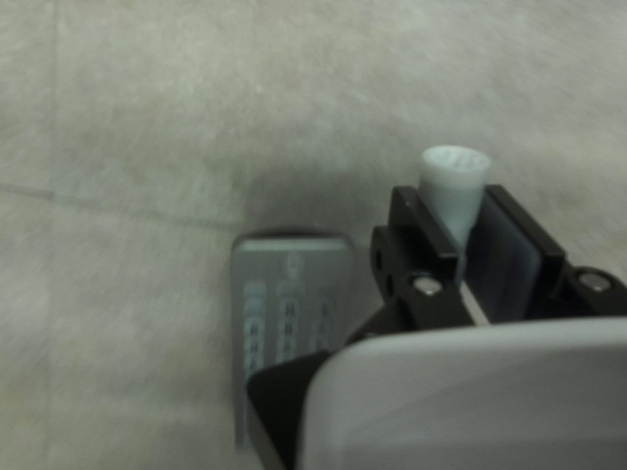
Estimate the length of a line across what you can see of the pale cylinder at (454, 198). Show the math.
Real size ≈ 1.8 cm
Endpoints: (418, 190), (479, 205)
Size in the image = √((479 - 418)² + (205 - 190)²) = 63 px
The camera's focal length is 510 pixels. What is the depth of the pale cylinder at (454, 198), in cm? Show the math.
Depth = focal length × real size / size in the image = 510 × 1.8 / 63 = 14.6 cm
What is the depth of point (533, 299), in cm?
12.4
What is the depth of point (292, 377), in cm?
10.2
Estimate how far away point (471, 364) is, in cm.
7.6
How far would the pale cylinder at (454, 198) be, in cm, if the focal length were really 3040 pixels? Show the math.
Depth = focal length × real size / size in the image = 3040 × 1.8 / 63 = 86.9 cm
